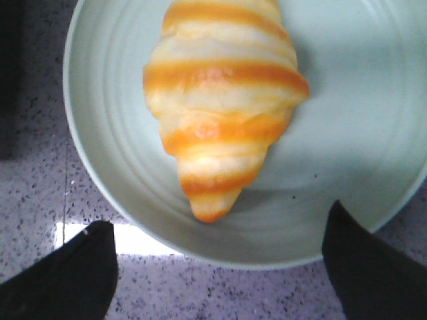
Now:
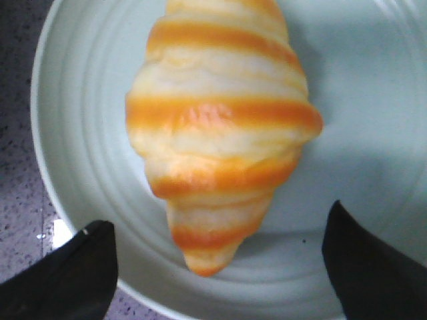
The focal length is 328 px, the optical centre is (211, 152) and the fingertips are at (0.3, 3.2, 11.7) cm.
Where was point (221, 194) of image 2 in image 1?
[224, 144]
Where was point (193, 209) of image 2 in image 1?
[199, 159]
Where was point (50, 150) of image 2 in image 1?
[78, 116]
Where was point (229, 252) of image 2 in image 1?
[230, 199]
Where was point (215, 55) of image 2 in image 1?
[221, 27]
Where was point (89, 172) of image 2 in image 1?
[109, 136]
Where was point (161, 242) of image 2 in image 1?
[172, 197]
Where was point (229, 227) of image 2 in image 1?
[230, 174]
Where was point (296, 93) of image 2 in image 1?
[287, 61]
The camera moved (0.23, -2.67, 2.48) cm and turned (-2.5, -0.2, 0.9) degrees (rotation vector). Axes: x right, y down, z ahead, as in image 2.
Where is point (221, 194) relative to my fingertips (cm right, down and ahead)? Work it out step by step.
Match in image 1: (224, 144)
Lens distortion: small
Without the rotation = (224, 144) rotated by (2.5, 0.2, -0.9) degrees = (225, 129)
Parallax in y = 129 − 194 = -65 px
Pixels from centre = 129 − 152 = -23 px
Depth = (focal length × move down − pixels from centre × move ahead) ÷ parallax = (328 × (-2.67) − (-23) × 2.48) ÷ (-65) = (-875.76 − (-57.04)) ÷ (-65) = -818.72 ÷ (-65) = 12.6 cm
Right of the camera = (x − centre x) × depth ÷ focal length = (221 − 211) × 12.6 ÷ 328 = 0.4 cm
Down from the camera = (y − centre y) × depth ÷ focal length = (194 − 152) × 12.6 ÷ 328 = 1.6 cm
Offset = (right, down, depth) − fingertips = (0.4, 1.6, 12.6) − (0.3, 3.2, 11.7) = (0.1, -1.6, 0.9) cm
If I closed now, would that point be between the fingertips? maybe
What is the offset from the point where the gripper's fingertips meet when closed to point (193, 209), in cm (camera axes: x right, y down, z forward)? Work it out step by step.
Match in image 1: (199, 159)
Lens distortion: small
Without the rotation = (199, 159) rotated by (2.5, 0.2, -0.9) degrees = (200, 145)
Parallax in y = 145 − 209 = -64 px
Pixels from centre = 145 − 152 = -7 px
Depth = (focal length × move down − pixels from centre × move ahead) ÷ parallax = (328 × (-2.67) − (-7) × 2.48) ÷ (-64) = (-875.76 − (-17.36)) ÷ (-64) = -858.4 ÷ (-64) = 13.4 cm
Right of the camera = (x − centre x) × depth ÷ focal length = (193 − 211) × 13.4 ÷ 328 = -0.7 cm
Down from the camera = (y − centre y) × depth ÷ focal length = (209 − 152) × 13.4 ÷ 328 = 2.3 cm
Offset = (right, down, depth) − fingertips = (-0.7, 2.3, 13.4) − (0.3, 3.2, 11.7) = (-1.0, -0.9, 1.7) cm
If I closed now, would that point be between the fingertips? no
